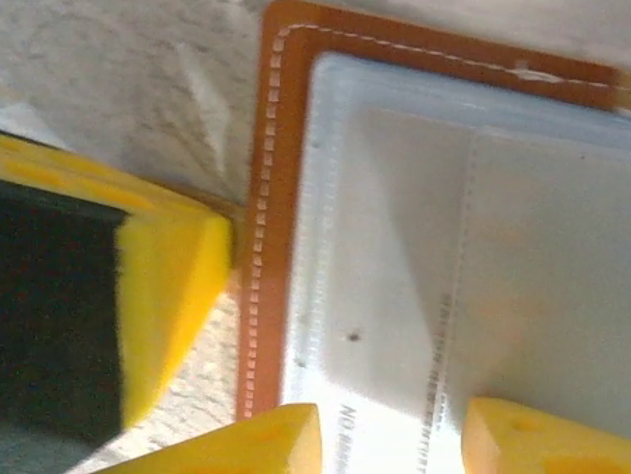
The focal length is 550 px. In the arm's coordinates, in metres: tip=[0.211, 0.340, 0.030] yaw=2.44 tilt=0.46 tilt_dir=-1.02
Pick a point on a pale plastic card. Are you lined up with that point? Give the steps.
Pale plastic card: at (366, 436)
Going straight down, the gripper lands at: (413, 400)
Gap right in the picture ≈ -0.011 m
Gap up in the picture ≈ -0.012 m
Picture right, in the arm's axes = (cos(yaw), sin(yaw)) = (cos(2.44), sin(2.44)) = (-0.764, 0.645)
Picture up, in the arm's axes = (-sin(yaw), cos(yaw)) = (-0.645, -0.764)
Move = gap right × picture right + gap up × picture up = -0.011 × (-0.764, 0.645) + (-0.012) × (-0.645, -0.764) = (0.016, 0.002) m
Target = tip + move = (0.211, 0.340) + (0.016, 0.002) = (0.227, 0.342) m
Length of the move = √(0.016² + 0.002²) = 0.016 m
Lined up (within 0.02 m)? 0.016 < 0.02, so yes
